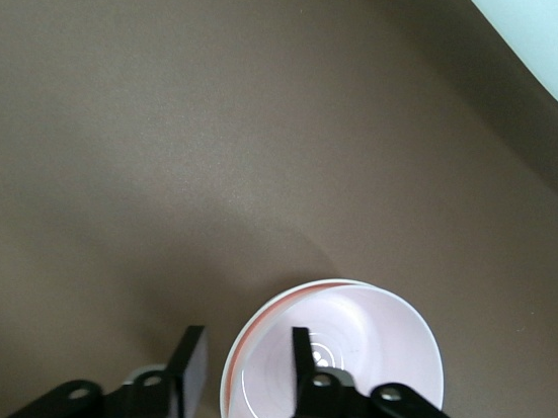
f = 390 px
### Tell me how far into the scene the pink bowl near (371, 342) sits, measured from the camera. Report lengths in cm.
Its depth is about 23.7 centimetres.

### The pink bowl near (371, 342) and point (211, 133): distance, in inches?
Roughly 6.2 inches.

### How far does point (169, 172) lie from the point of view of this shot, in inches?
Somewhere near 9.0 inches.

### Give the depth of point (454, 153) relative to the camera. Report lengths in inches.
Point (454, 153) sits about 10.2 inches away.

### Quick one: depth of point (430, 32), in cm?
25.4 centimetres, roughly.

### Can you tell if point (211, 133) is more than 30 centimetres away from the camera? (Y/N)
N

